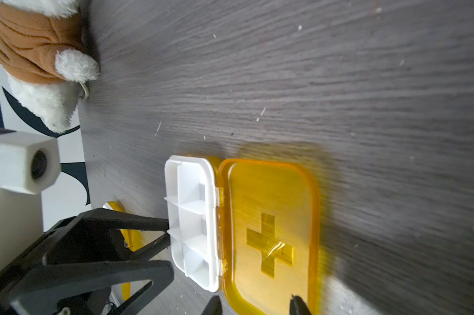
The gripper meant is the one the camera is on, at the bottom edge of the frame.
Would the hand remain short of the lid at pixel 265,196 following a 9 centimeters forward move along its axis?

No

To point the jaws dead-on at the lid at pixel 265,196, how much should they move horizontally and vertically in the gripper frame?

0.1 centimeters to the right, 2.8 centimeters up

